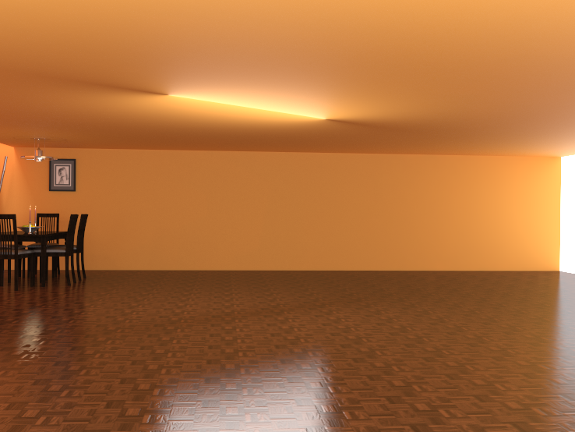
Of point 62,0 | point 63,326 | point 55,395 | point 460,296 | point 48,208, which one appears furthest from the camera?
point 48,208

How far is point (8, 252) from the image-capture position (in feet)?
23.8

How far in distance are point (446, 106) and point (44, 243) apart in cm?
459

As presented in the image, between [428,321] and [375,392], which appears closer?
[375,392]

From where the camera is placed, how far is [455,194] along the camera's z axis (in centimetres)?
1025

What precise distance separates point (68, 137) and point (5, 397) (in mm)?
5594

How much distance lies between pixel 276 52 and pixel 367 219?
21.6 feet

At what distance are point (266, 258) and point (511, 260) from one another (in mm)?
3665

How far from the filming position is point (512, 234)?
1033 centimetres

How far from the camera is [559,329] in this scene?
514 centimetres

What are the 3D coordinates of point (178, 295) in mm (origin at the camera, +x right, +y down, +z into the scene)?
(-1097, 801, 6927)

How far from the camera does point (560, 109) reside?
5.66 metres

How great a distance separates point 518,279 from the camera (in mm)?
8990

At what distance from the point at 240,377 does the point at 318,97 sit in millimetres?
2397

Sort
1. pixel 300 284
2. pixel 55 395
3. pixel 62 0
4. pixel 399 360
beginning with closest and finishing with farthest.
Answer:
pixel 62 0 < pixel 55 395 < pixel 399 360 < pixel 300 284

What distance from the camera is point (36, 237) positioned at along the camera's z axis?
7574 millimetres

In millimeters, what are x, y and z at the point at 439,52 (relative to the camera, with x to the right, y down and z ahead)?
(809, -871, 3688)

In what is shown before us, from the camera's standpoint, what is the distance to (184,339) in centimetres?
460

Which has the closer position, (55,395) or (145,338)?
(55,395)

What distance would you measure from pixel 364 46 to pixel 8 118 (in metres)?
4.31

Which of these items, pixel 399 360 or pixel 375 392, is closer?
pixel 375 392

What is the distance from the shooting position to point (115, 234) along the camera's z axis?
32.2ft

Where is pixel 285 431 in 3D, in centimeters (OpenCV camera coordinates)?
(-1, 84, 270)
